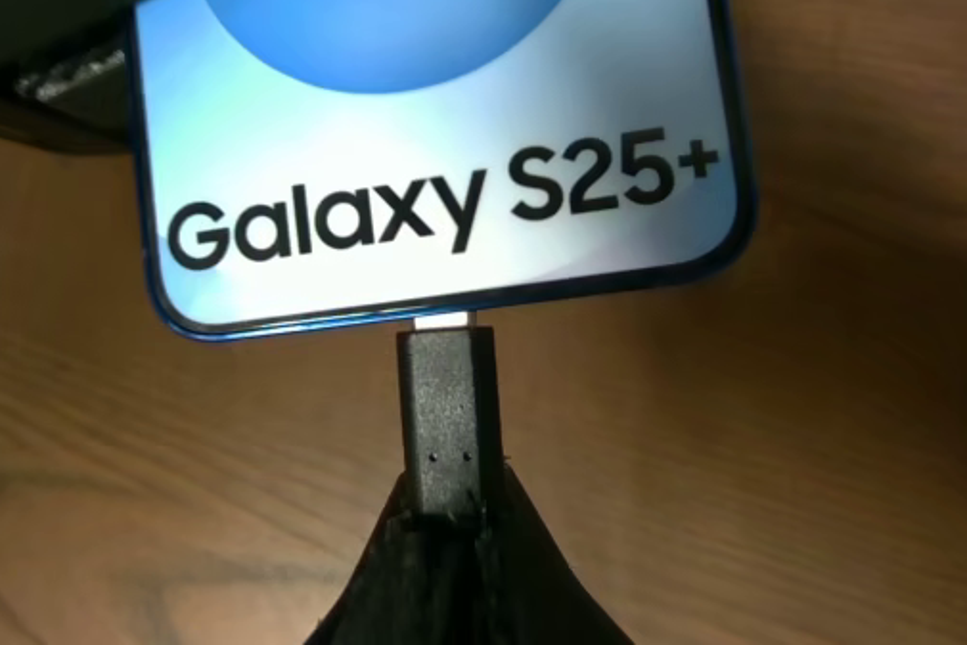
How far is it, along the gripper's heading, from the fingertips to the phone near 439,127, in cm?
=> 0.6 centimeters
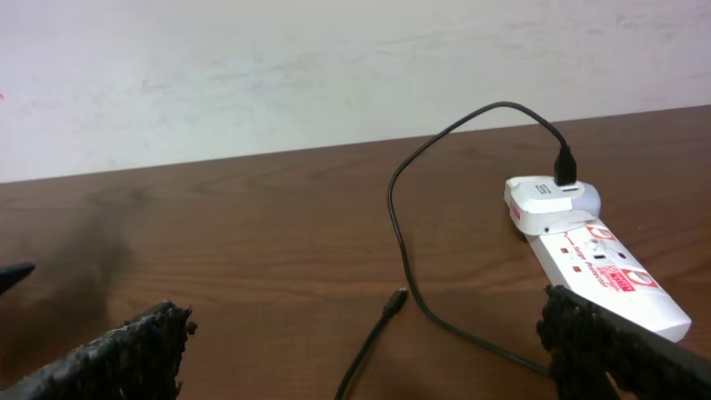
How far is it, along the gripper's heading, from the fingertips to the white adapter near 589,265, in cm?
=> 16.3 centimeters
